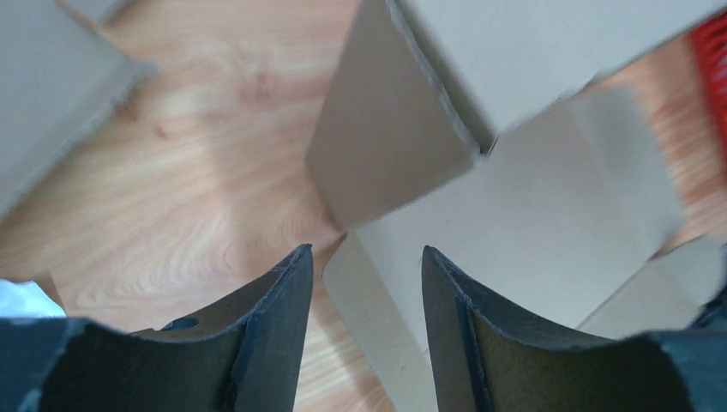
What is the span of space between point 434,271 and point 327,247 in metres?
0.156

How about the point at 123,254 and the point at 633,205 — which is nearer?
the point at 123,254

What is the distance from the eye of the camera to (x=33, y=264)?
214mm

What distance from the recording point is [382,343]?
275 millimetres

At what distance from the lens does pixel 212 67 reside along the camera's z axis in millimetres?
256

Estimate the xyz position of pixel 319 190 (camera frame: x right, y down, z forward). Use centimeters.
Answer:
(-3.7, -1.4, 27.1)

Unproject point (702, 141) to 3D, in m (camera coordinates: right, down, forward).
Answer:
(0.377, -0.078, 0.415)

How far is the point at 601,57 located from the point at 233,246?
0.738ft

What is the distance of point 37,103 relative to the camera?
0.724ft

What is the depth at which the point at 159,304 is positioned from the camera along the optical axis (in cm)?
23.3

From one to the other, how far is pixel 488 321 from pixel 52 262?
0.255 meters

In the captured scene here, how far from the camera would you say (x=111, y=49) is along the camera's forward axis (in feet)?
0.775

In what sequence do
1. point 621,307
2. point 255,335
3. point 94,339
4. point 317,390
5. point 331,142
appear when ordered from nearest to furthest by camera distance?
point 94,339 < point 255,335 < point 331,142 < point 317,390 < point 621,307

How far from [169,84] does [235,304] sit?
21.7 centimetres

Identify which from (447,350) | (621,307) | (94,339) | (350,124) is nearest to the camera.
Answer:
(94,339)

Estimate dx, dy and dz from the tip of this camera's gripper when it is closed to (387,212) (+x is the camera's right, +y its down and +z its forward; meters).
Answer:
(0.010, -0.016, 0.036)

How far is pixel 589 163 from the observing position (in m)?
0.358

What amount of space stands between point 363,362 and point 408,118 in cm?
20.3

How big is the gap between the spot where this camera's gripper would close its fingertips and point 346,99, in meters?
0.066

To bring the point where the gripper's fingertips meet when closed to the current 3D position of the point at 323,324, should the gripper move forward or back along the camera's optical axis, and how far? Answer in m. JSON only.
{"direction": "forward", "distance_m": 0.114}

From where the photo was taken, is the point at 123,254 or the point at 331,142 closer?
the point at 331,142

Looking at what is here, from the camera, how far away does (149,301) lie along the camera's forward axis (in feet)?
0.758

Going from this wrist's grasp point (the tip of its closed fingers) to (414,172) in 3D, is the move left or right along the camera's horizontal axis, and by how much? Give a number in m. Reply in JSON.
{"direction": "right", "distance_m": 0.018}

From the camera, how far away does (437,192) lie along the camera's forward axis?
302mm

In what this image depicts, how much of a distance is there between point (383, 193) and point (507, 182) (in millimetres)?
187

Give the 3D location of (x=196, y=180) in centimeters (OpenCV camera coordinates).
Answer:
(-11.6, -1.9, 24.6)

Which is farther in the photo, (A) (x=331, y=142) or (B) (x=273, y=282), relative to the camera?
(A) (x=331, y=142)
